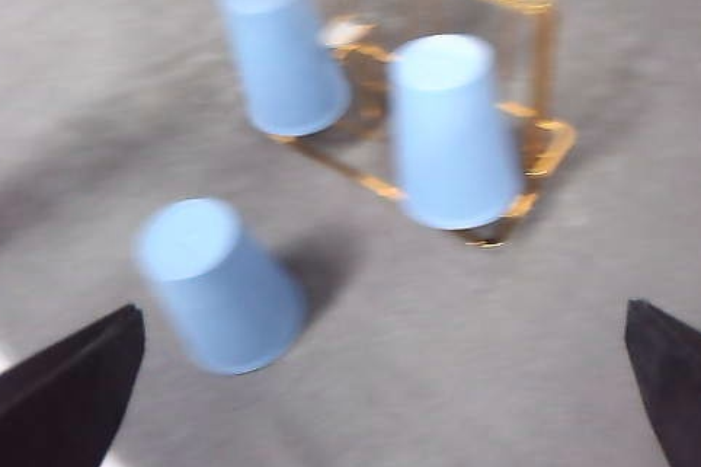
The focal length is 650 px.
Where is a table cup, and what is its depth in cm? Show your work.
Position in the image: (221, 285)
Opposite edges: (172, 324), (262, 246)
Span in pixels = sqrt((262 - 172)**2 + (324 - 246)**2) = 119 px
True span ~ 7.6 cm
Depth = focal length * true span / span in pixels = 650 * 7.6 / 119 = 41.5 cm
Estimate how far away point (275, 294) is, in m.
0.422
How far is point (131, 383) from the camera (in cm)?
11.8
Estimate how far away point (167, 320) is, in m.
0.473
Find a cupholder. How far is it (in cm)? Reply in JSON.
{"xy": [533, 2], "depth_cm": 37.5}
